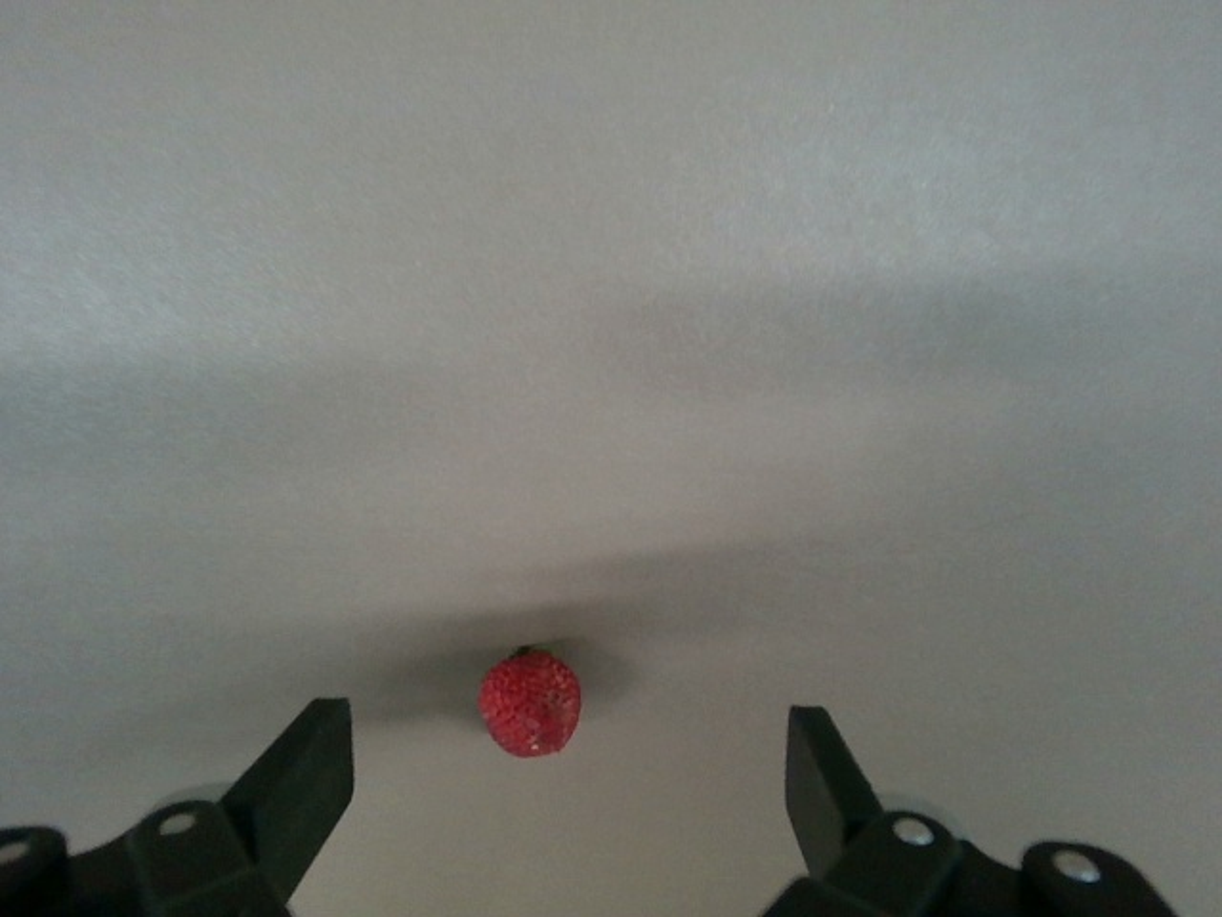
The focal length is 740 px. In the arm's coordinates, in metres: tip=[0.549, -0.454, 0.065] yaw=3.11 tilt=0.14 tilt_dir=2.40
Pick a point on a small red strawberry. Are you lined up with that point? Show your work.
Small red strawberry: pixel (527, 692)
Spot straight below the gripper: (560, 625)
Gap right in the picture ≈ -0.010 m
Gap up in the picture ≈ -0.010 m
Picture right, in the arm's axes = (cos(yaw), sin(yaw)) = (cos(3.11), sin(3.11)) = (-1.000, 0.032)
Picture up, in the arm's axes = (-sin(yaw), cos(yaw)) = (-0.032, -1.000)
Move = gap right × picture right + gap up × picture up = -0.010 × (-1.000, 0.032) + (-0.010) × (-0.032, -1.000) = (0.010, 0.010) m
New position = tip + move = (0.549, -0.454) + (0.010, 0.010) = (0.559, -0.444) m
Length of the move = √(0.010² + 0.010²) = 0.014 m
Lined up (within 0.02 m)? 0.014 < 0.02, so yes
